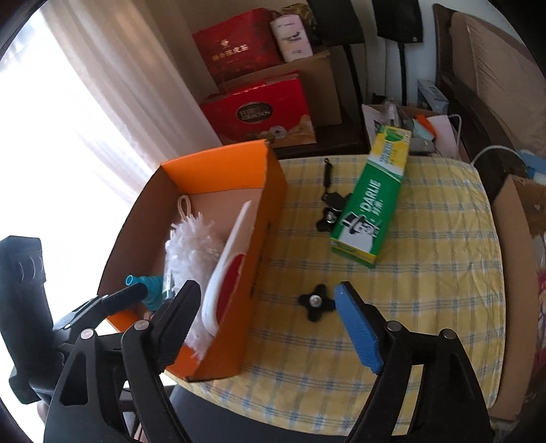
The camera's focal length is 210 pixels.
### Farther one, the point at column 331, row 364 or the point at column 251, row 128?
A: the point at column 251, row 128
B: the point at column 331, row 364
A: the point at column 251, row 128

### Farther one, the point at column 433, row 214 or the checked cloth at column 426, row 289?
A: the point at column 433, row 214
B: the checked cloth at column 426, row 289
A: the point at column 433, row 214

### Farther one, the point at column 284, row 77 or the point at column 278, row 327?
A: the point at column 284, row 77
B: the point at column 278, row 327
A: the point at column 284, row 77

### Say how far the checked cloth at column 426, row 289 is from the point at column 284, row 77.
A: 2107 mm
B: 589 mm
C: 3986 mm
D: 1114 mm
B: 589 mm

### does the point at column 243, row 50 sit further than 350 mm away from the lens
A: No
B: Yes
B: Yes

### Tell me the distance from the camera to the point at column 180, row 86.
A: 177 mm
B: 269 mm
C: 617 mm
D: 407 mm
D: 407 mm

